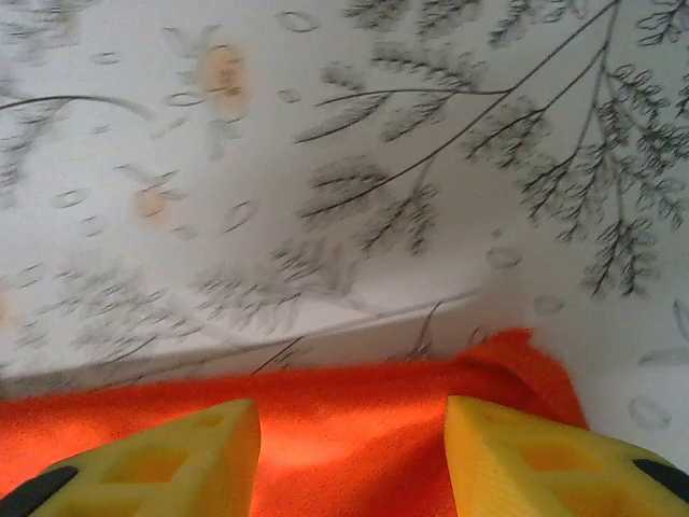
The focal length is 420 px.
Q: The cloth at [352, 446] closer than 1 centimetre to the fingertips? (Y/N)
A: N.
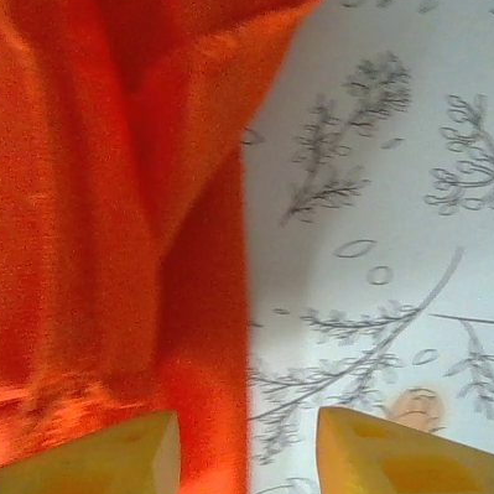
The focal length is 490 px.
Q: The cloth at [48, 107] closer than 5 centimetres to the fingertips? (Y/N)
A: N.
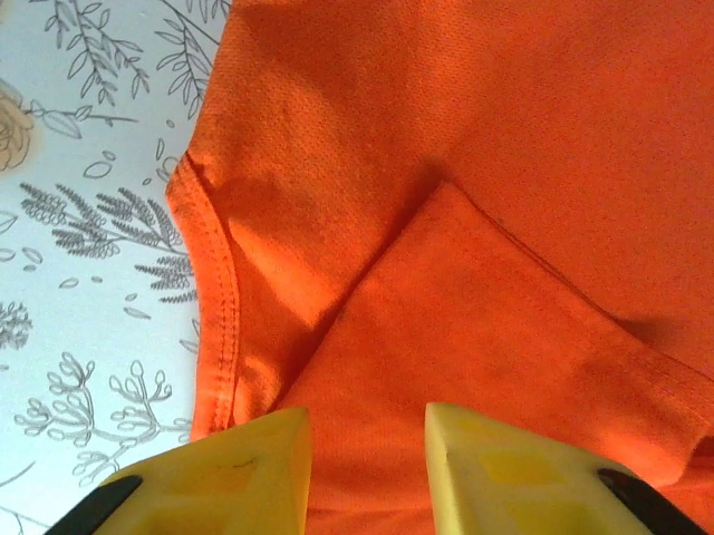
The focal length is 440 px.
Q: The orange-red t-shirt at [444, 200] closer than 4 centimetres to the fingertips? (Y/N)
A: N.
